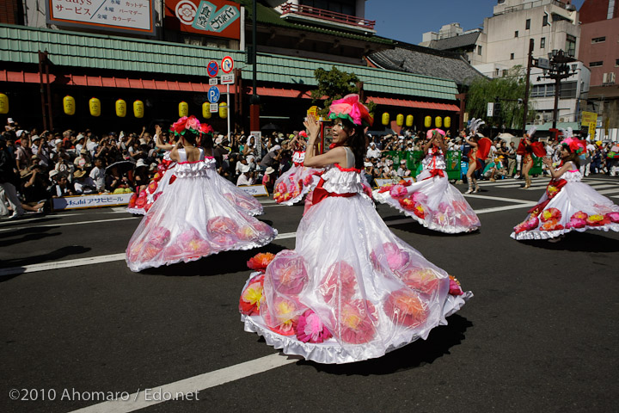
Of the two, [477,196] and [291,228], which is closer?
[291,228]

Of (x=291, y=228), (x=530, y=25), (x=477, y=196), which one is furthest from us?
(x=530, y=25)

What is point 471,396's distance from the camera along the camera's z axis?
3115 millimetres

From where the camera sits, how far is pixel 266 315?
369cm

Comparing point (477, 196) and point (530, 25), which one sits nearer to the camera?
point (477, 196)

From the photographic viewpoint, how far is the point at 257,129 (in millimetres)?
22250

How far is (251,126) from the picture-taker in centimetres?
2066

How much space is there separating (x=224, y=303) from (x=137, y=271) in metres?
1.67

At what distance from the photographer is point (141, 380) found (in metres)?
3.33

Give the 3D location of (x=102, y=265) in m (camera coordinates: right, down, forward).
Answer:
(-2.99, 0.85, 6.30)

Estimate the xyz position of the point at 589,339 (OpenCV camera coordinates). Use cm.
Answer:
(258, 122, 401)

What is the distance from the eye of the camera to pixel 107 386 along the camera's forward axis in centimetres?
325

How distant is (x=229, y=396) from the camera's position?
3121 mm

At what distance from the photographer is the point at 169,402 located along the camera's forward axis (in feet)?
10.0

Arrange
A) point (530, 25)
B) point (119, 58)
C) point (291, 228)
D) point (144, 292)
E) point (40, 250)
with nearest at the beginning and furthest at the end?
point (144, 292)
point (40, 250)
point (291, 228)
point (119, 58)
point (530, 25)

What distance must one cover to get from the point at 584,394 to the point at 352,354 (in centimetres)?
168

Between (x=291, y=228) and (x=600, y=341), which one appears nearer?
(x=600, y=341)

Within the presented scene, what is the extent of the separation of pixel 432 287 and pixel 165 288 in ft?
10.7

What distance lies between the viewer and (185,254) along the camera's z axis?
5.75m

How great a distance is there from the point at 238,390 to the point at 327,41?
31.0m

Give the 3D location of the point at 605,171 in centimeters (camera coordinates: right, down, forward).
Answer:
(1798, -211, 2645)

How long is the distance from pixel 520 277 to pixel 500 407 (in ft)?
10.8

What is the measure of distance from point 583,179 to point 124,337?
23198 millimetres
